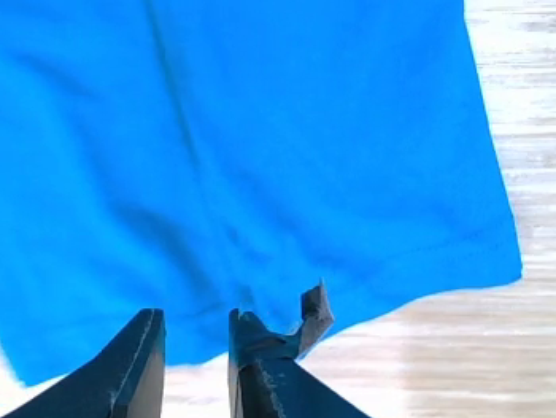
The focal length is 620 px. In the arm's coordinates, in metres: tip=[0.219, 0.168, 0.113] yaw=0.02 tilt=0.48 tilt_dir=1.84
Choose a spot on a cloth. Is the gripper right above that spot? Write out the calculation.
Cloth: pixel (183, 92)
Spot straight below the gripper: (231, 197)
Error right in the image ≈ -0.017 m
Error up in the image ≈ 0.038 m
Image right, in the arm's axes = (cos(yaw), sin(yaw)) = (cos(0.02), sin(0.02)) = (1.000, 0.020)
Image up, in the arm's axes = (-sin(yaw), cos(yaw)) = (-0.020, 1.000)
Move = error right * image right + error up * image up = -0.017 * (1.000, 0.020) + 0.038 * (-0.020, 1.000) = (-0.018, 0.038) m
Goal = tip + move = (0.219, 0.168) + (-0.018, 0.038) = (0.201, 0.206) m
Length of the move = sqrt((-0.018)^2 + 0.038^2) = 0.042 m
Lined up (within 0.02 m)? 0.042 >= 0.02, so no
